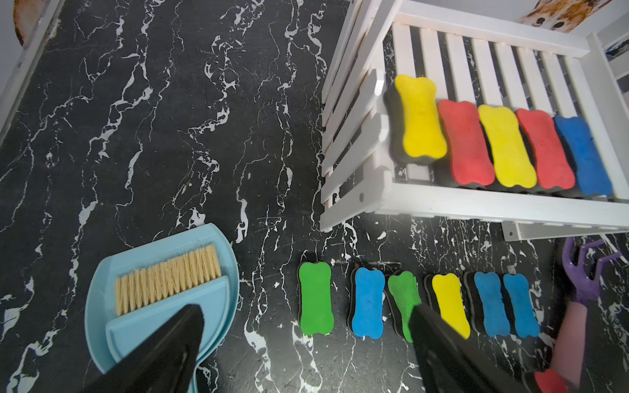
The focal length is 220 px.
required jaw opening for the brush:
1.5 in
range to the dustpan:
8.9 in
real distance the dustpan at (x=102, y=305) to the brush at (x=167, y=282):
2.5 in
